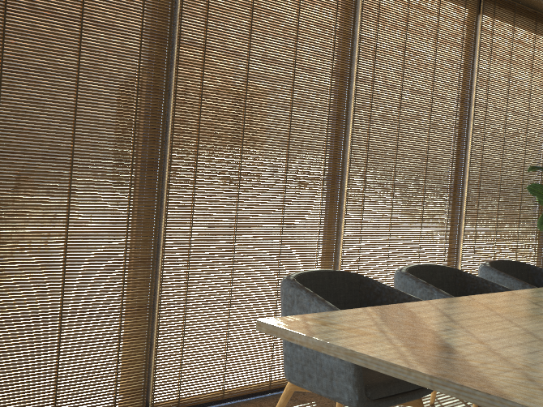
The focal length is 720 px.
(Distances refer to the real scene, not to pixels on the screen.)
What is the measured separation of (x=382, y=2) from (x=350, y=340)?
334 cm

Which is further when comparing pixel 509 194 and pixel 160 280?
pixel 509 194

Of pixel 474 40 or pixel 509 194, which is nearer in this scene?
pixel 474 40

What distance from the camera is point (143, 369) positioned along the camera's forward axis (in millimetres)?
4032

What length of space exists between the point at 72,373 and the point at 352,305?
1.50 metres

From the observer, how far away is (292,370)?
351 centimetres

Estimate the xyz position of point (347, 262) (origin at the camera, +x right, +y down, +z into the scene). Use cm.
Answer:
(53, 41, 504)

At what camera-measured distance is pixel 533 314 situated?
3.02 meters

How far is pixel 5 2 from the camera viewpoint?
3348mm

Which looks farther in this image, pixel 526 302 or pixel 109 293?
pixel 109 293

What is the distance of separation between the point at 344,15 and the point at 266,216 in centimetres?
148

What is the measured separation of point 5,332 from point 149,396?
37.9 inches

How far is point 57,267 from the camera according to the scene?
11.9 feet

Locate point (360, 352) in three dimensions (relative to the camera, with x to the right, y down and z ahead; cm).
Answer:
(27, 45, 218)

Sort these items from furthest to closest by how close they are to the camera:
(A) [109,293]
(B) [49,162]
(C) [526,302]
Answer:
(A) [109,293], (B) [49,162], (C) [526,302]

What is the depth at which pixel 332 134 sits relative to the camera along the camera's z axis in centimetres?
484

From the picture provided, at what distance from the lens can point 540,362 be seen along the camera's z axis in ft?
7.22

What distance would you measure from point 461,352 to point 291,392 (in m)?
1.55

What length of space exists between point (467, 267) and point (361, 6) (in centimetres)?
244

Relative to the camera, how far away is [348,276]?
3.90 m

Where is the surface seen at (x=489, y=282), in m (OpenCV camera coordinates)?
(1.33, 0.48, 4.36)

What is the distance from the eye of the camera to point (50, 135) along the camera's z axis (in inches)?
140

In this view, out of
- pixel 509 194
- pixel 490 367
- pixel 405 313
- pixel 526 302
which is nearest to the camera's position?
pixel 490 367
